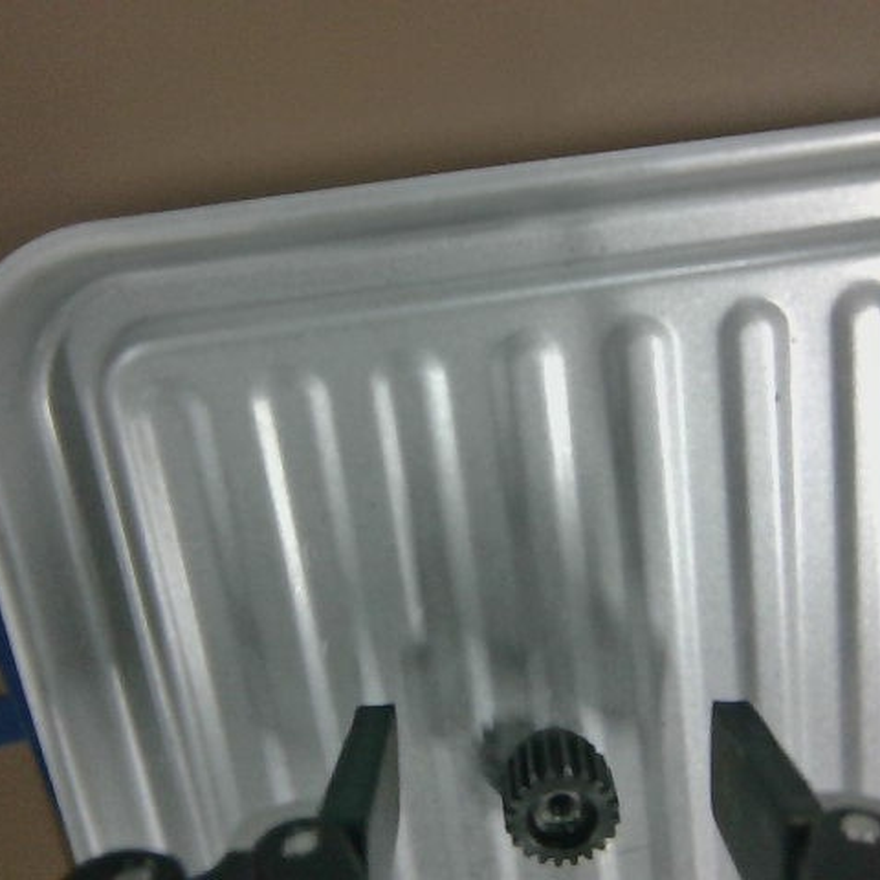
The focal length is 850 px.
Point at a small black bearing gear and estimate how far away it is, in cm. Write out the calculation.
Location: (561, 805)
Opposite edges: (503, 796), (616, 796)
Size in the image = 616 − 503 = 113 px
Real size ≈ 2.1 cm
Distance = focal length × real size ÷ size in the image = 850 × 2.1 ÷ 113 = 15.8 cm
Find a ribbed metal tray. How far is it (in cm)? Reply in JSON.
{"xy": [593, 444], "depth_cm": 15.3}
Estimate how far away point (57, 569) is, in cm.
14.5
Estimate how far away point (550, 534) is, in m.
0.16
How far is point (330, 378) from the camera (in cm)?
14.7
